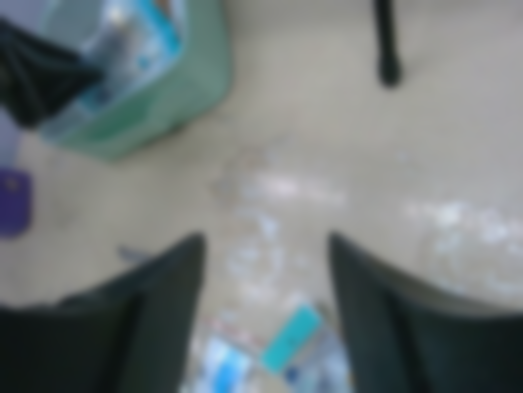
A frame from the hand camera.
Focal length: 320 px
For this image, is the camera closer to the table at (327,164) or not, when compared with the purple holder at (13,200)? yes
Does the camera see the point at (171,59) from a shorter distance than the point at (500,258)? no
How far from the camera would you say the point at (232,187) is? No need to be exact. 35 centimeters
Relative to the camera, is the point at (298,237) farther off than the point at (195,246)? yes
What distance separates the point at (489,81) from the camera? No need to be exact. 25 centimeters
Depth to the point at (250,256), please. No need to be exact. 32 centimeters
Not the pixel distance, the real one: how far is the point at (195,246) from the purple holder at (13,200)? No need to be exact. 56 centimeters
